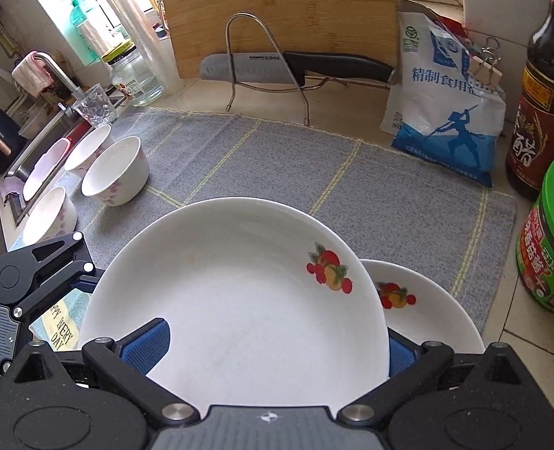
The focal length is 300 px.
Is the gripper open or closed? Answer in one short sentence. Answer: The gripper is open, with its fingers spread wide apart.
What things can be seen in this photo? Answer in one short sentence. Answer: There are white plates with fruit designs, white bowls, a grey mat, a knife, a wire stand, a blue and white bag, a glass jar, a dark bottle and a green can.
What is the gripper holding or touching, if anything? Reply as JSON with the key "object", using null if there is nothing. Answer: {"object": "white plate with a fruit design"}
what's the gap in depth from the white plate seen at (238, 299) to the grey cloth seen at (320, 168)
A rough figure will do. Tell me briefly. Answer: 15 centimeters more distance.
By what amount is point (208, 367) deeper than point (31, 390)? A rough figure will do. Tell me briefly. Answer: 10 centimeters farther.
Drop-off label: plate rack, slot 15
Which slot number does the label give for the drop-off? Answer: Slot 15
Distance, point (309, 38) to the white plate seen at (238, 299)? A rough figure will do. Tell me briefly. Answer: Roughly 30 centimeters.
